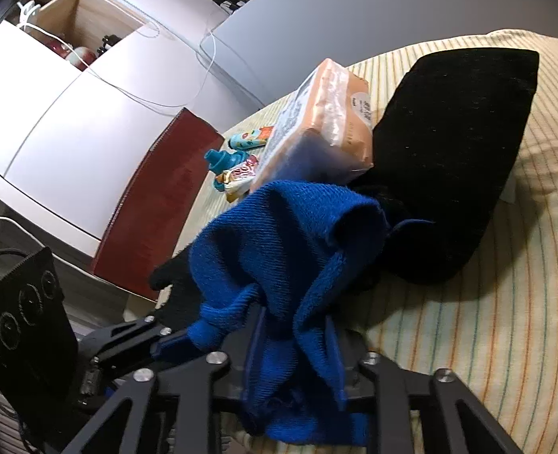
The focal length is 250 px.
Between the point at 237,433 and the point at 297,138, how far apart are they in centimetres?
18.1

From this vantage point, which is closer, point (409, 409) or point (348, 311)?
point (409, 409)

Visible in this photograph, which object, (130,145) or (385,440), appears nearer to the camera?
(385,440)

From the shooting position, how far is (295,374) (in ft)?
0.34

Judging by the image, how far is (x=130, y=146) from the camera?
47.8 cm

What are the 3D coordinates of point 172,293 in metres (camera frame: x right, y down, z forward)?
(-0.109, 0.065, 0.229)

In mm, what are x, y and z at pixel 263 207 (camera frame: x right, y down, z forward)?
(-7, -9, 108)

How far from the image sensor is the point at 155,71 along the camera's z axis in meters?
0.51

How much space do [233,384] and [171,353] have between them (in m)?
0.08

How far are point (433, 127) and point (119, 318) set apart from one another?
0.71m

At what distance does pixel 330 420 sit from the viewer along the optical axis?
0.09 metres

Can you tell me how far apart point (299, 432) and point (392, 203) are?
0.12 m

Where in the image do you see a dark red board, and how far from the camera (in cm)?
(157, 198), 32.6 cm

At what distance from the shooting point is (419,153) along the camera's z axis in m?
0.09

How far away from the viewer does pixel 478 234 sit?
7.1 centimetres

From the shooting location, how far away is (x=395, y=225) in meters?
0.09

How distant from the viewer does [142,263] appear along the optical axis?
29.8cm

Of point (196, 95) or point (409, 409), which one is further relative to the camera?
point (196, 95)
